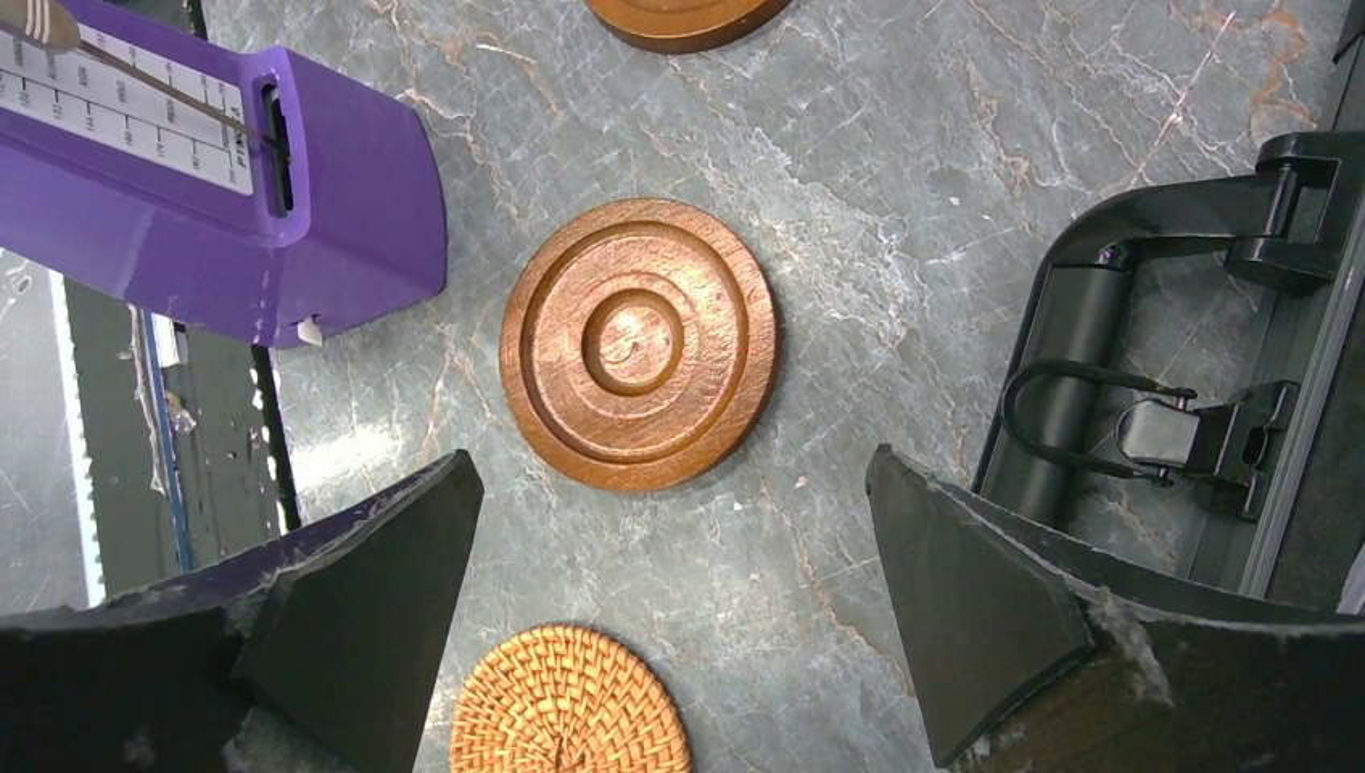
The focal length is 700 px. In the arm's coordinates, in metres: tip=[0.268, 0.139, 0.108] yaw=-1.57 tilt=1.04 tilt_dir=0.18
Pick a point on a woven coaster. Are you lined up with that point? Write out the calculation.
Woven coaster: pixel (560, 707)
Where the gripper would land if it went straight down: (759, 472)
Gap right in the picture ≈ -0.074 m
Gap up in the picture ≈ -0.087 m
Picture right, in the arm's axes = (cos(yaw), sin(yaw)) = (cos(-1.57), sin(-1.57)) = (0.001, -1.000)
Picture up, in the arm's axes = (-sin(yaw), cos(yaw)) = (1.000, 0.001)
Move = gap right * picture right + gap up * picture up = -0.074 * (0.001, -1.000) + (-0.087) * (1.000, 0.001) = (-0.087, 0.074) m
Target = tip + move = (0.268, 0.139) + (-0.087, 0.074) = (0.181, 0.213) m
Distance to move = sqrt((-0.087)^2 + 0.074^2) = 0.114 m
Lined up (within 0.02 m)? 0.114 >= 0.02, so no
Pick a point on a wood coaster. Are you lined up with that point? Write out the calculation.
Wood coaster: pixel (638, 350)
Where the gripper would land if it went straight down: (759, 472)
Gap right in the picture ≈ -0.044 m
Gap up in the picture ≈ 0.045 m
Picture right, in the arm's axes = (cos(yaw), sin(yaw)) = (cos(-1.57), sin(-1.57)) = (0.001, -1.000)
Picture up, in the arm's axes = (-sin(yaw), cos(yaw)) = (1.000, 0.001)
Move = gap right * picture right + gap up * picture up = -0.044 * (0.001, -1.000) + 0.045 * (1.000, 0.001) = (0.045, 0.044) m
Target = tip + move = (0.268, 0.139) + (0.045, 0.044) = (0.313, 0.183) m
Distance to move = sqrt(0.045^2 + 0.044^2) = 0.063 m
Lined up (within 0.02 m)? 0.063 >= 0.02, so no
